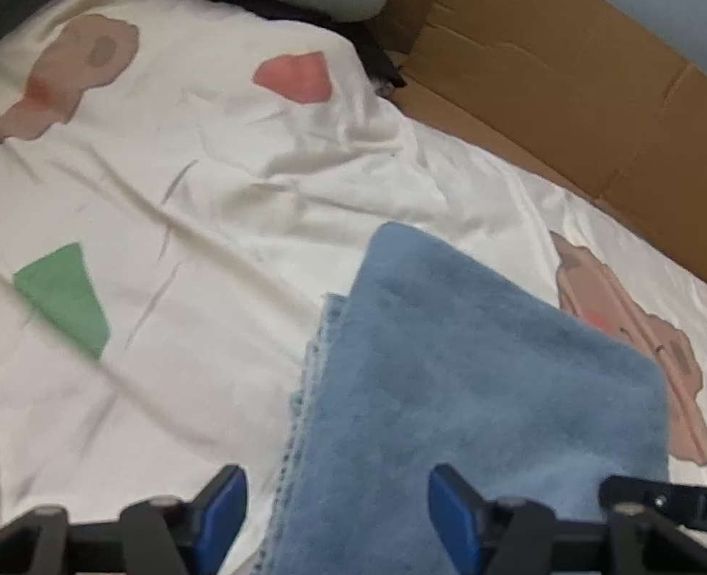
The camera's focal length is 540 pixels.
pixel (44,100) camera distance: 31.5 centimeters
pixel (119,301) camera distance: 24.5 centimeters
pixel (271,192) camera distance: 32.6 centimeters
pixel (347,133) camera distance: 40.5 centimeters
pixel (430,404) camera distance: 21.1 centimeters
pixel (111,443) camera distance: 20.3 centimeters
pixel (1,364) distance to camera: 20.1 centimeters
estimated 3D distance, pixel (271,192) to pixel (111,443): 18.4 centimeters
